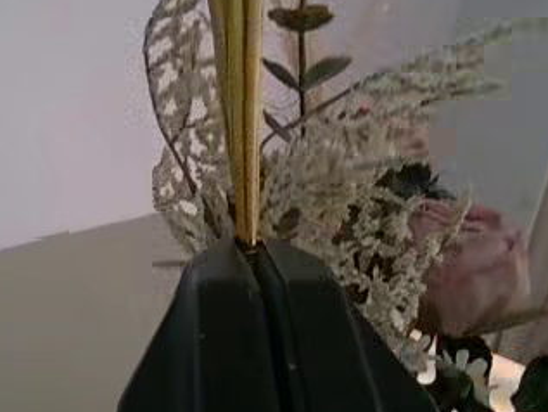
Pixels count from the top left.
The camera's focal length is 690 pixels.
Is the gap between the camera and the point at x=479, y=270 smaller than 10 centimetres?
No
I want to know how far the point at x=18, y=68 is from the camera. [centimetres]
Approximately 66.8 centimetres
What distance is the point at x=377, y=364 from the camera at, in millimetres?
Approximately 71 millimetres
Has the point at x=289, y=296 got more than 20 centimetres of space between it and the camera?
No
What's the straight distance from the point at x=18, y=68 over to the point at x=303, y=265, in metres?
Approximately 0.659 metres
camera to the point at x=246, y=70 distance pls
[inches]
Approximately 3.6 inches
